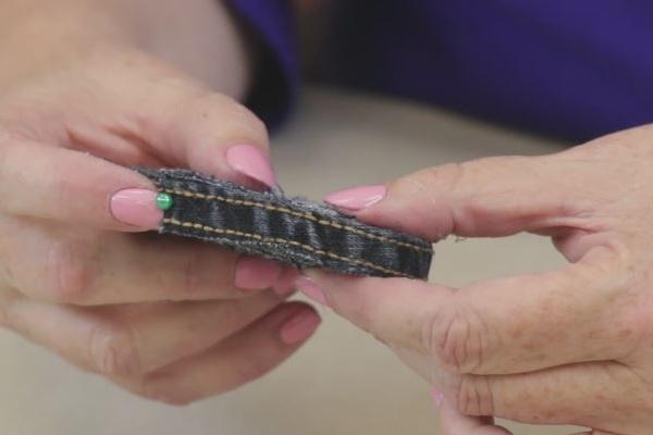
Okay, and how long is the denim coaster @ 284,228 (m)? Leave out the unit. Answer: 0.075
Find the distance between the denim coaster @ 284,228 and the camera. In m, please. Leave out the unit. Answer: 0.333
